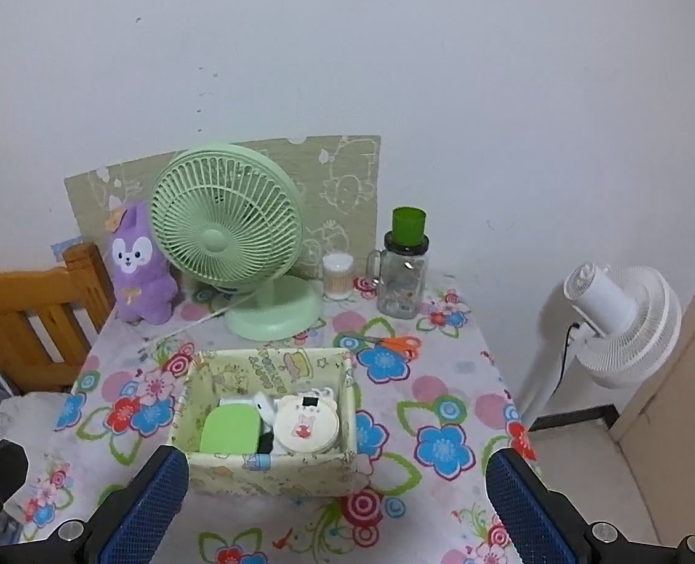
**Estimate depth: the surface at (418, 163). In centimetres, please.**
Approx. 65.8 centimetres.

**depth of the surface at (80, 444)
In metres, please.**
Approx. 0.421 metres.

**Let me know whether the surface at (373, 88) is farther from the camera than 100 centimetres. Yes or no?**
No.

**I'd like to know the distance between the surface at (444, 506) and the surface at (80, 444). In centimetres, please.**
Approx. 51.9 centimetres.

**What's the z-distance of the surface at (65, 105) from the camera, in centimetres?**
Approx. 49.3 centimetres.

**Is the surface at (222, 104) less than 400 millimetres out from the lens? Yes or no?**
No.

